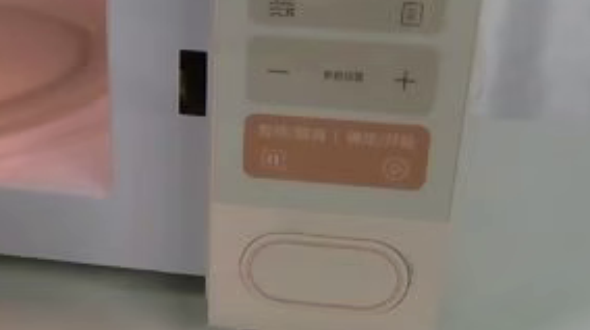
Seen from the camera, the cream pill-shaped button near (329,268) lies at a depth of 28.1 cm.
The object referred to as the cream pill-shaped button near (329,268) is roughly 5.8 cm long.
